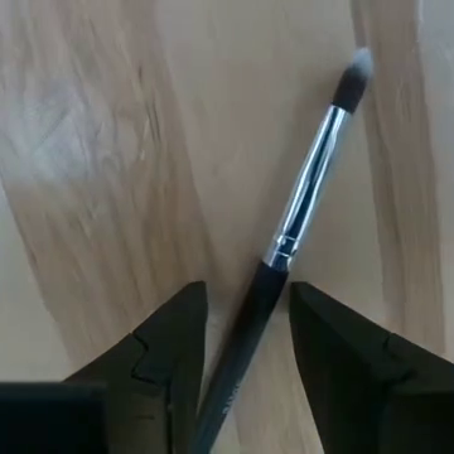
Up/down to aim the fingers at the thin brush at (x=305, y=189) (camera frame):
up
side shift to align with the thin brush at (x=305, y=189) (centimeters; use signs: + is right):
1.3
